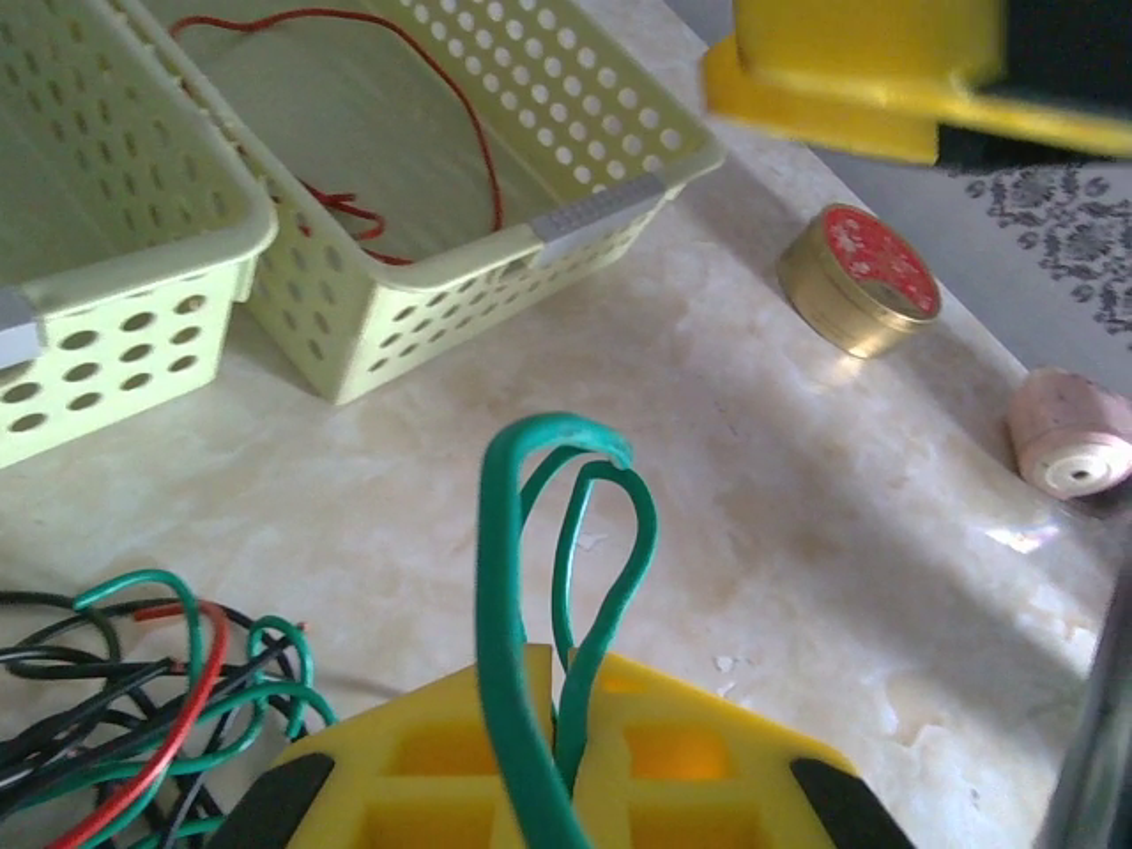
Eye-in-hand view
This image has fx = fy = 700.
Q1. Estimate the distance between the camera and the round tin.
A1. About 0.409m

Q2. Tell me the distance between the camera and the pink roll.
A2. About 0.412m

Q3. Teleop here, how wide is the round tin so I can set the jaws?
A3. About 0.090m

